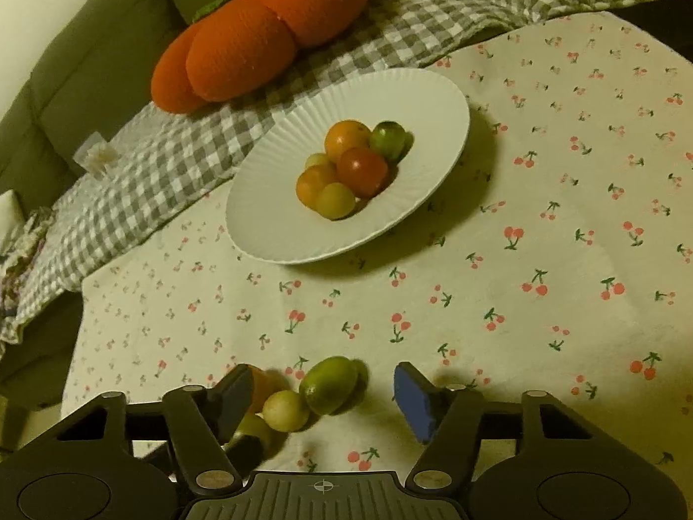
1. If a level laser beam moves downward across the image from its top, which of the yellow fruit at 336,201 or the green fruit at 330,381 does it cross first?
the yellow fruit
2. Which is safer from a crop that removes the top part of the photo, the green fruit at 330,381 or the yellow fruit at 336,201?
the green fruit
